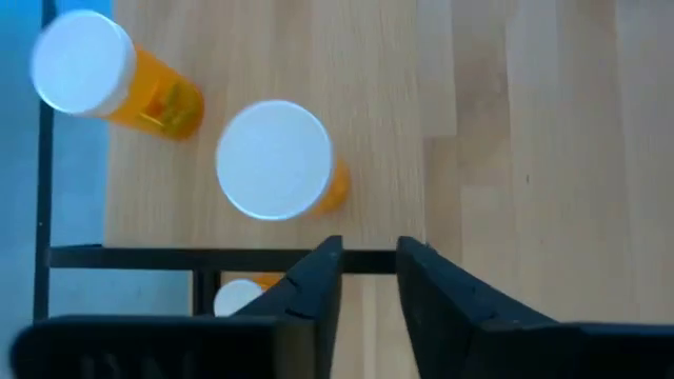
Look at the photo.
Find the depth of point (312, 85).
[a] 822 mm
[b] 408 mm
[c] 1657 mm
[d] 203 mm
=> d
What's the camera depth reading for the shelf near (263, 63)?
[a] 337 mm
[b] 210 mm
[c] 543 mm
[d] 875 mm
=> b
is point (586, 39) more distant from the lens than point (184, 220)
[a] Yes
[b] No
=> a
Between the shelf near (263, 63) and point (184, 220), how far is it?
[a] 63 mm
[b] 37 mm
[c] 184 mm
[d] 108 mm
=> d
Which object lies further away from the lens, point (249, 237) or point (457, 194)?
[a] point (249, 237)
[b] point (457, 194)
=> b
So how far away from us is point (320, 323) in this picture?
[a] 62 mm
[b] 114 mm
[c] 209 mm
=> a
